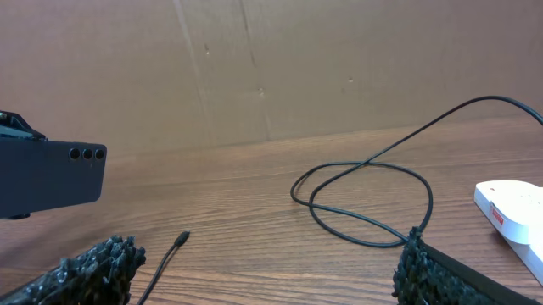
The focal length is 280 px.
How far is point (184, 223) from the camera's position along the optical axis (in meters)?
0.428

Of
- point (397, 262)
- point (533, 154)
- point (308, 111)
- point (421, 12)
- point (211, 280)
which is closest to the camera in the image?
point (397, 262)

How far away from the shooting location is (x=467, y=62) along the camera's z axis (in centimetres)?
50.0

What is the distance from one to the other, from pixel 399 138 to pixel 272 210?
0.968 feet

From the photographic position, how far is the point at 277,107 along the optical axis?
61.5 centimetres

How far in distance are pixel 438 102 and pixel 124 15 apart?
0.683m

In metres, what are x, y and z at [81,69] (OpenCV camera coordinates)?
(-0.467, -0.204, 0.681)

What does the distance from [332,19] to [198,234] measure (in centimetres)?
44.6

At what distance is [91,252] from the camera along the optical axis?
0.076m

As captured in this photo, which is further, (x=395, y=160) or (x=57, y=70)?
(x=57, y=70)

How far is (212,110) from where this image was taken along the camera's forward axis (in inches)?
25.71

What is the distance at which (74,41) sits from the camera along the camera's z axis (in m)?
0.651

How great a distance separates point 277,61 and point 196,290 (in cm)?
44.4

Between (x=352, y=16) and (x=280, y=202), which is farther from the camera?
(x=352, y=16)

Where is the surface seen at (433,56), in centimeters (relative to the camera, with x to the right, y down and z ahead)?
(30.5, -17.7, 50.8)

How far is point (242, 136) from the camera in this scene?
667 millimetres

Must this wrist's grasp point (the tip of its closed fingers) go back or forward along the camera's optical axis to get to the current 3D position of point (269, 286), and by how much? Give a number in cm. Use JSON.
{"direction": "forward", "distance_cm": 20.0}

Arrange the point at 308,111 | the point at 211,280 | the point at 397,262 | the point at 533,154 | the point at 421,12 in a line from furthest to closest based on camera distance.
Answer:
1. the point at 308,111
2. the point at 421,12
3. the point at 533,154
4. the point at 211,280
5. the point at 397,262

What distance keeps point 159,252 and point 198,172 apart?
0.730 feet

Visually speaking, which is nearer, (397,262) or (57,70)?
(397,262)

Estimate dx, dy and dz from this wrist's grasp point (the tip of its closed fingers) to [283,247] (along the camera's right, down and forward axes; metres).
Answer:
(0.018, 0.084, 0.245)

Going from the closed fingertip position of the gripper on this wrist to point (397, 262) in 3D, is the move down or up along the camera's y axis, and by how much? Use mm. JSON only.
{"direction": "down", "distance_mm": 82}

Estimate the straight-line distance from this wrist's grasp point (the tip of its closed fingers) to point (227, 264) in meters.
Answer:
0.266

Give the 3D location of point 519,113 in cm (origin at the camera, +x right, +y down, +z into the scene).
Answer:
(47.4, -7.2, 51.6)

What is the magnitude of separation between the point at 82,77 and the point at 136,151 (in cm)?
22.4

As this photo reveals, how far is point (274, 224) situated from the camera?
1.261ft

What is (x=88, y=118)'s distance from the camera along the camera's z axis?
0.741m
